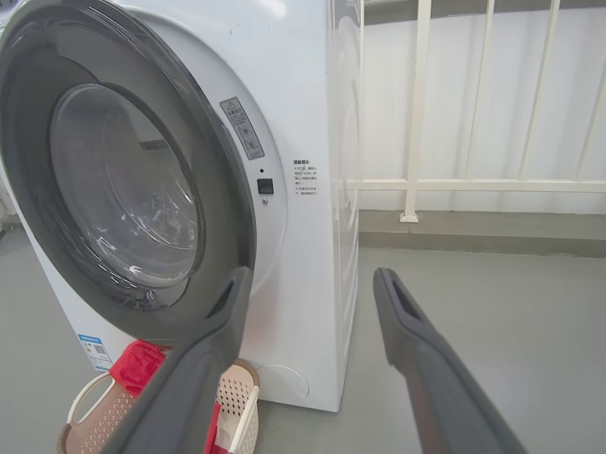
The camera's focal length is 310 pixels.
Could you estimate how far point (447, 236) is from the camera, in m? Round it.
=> 1.14 m
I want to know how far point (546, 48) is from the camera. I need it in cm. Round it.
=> 92 cm
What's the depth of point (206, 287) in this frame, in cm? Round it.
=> 44 cm
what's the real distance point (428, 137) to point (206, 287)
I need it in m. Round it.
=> 1.02 m
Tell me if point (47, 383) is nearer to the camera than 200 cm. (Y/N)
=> Y
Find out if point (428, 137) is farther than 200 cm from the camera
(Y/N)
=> N
